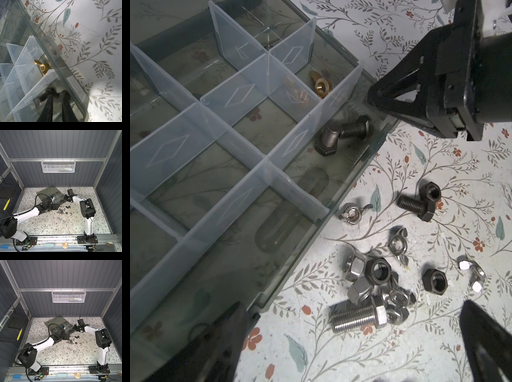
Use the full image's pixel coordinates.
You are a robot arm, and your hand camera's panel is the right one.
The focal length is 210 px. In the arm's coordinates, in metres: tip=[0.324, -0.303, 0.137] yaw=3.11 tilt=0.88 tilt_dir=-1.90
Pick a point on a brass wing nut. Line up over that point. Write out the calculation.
Brass wing nut: at (321, 86)
Spot straight below the gripper: (311, 293)
Offset right in the picture ≈ -0.004 m
Offset up in the picture ≈ 0.213 m
Picture right, in the arm's axes = (cos(yaw), sin(yaw)) = (cos(3.11), sin(3.11)) = (-1.000, 0.032)
Picture up, in the arm's axes = (-sin(yaw), cos(yaw)) = (-0.032, -1.000)
Move = offset right · picture right + offset up · picture up = -0.004 · (-1.000, 0.032) + 0.213 · (-0.032, -1.000) = (-0.003, -0.213) m
New position = tip + move = (0.324, -0.303) + (-0.003, -0.213) = (0.321, -0.516) m
Distance to move = √((-0.003)² + (-0.213)²) = 0.213 m
Lined up to begin with (within 0.02 m)? 0.213 ≥ 0.02, so no
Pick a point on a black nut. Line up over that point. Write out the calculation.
Black nut: at (430, 191)
Spot straight below the gripper: (311, 293)
Offset right in the picture ≈ 0.142 m
Offset up in the picture ≈ 0.109 m
Picture right, in the arm's axes = (cos(yaw), sin(yaw)) = (cos(3.11), sin(3.11)) = (-1.000, 0.032)
Picture up, in the arm's axes = (-sin(yaw), cos(yaw)) = (-0.032, -1.000)
Move = offset right · picture right + offset up · picture up = 0.142 · (-1.000, 0.032) + 0.109 · (-0.032, -1.000) = (-0.145, -0.104) m
New position = tip + move = (0.324, -0.303) + (-0.145, -0.104) = (0.179, -0.407) m
Distance to move = √((-0.145)² + (-0.104)²) = 0.178 m
Lined up to begin with (within 0.02 m)? 0.178 ≥ 0.02, so no
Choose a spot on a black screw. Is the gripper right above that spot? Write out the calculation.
Black screw: at (414, 204)
Spot straight below the gripper: (311, 293)
Offset right in the picture ≈ 0.112 m
Offset up in the picture ≈ 0.087 m
Picture right, in the arm's axes = (cos(yaw), sin(yaw)) = (cos(3.11), sin(3.11)) = (-1.000, 0.032)
Picture up, in the arm's axes = (-sin(yaw), cos(yaw)) = (-0.032, -1.000)
Move = offset right · picture right + offset up · picture up = 0.112 · (-1.000, 0.032) + 0.087 · (-0.032, -1.000) = (-0.115, -0.083) m
New position = tip + move = (0.324, -0.303) + (-0.115, -0.083) = (0.209, -0.386) m
Distance to move = √((-0.115)² + (-0.083)²) = 0.142 m
Lined up (within 0.02 m)? 0.142 ≥ 0.02, so no
